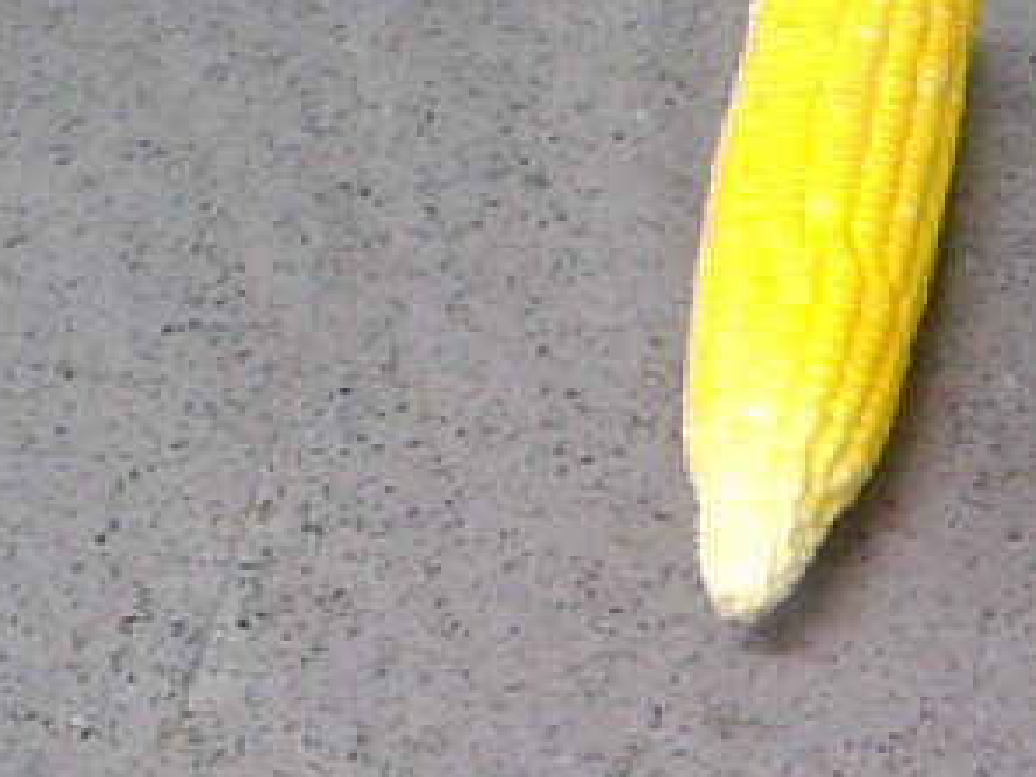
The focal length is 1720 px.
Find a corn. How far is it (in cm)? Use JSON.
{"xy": [831, 173], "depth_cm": 34.3}
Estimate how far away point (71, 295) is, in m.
0.39
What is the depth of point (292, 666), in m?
0.33
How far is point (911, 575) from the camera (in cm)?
33.7
